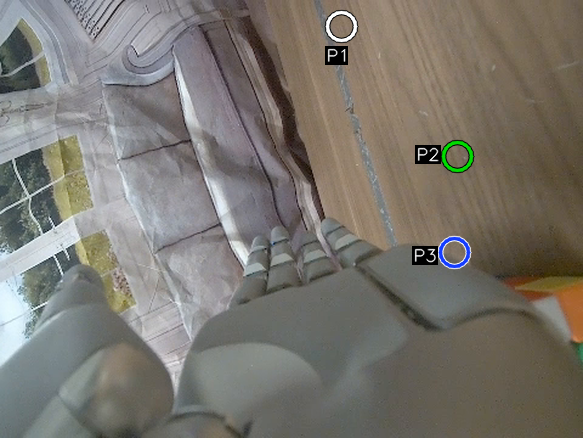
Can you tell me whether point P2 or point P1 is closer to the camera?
I'd say point P2.
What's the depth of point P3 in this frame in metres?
The depth is 0.201 meters.
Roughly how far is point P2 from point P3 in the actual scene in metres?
Estimated: 0.061 meters.
